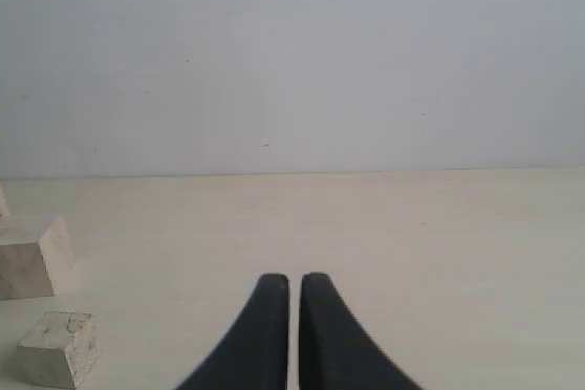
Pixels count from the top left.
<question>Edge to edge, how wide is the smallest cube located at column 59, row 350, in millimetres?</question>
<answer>approx. 57 mm</answer>
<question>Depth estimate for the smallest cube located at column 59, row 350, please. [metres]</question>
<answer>approx. 0.369 m</answer>
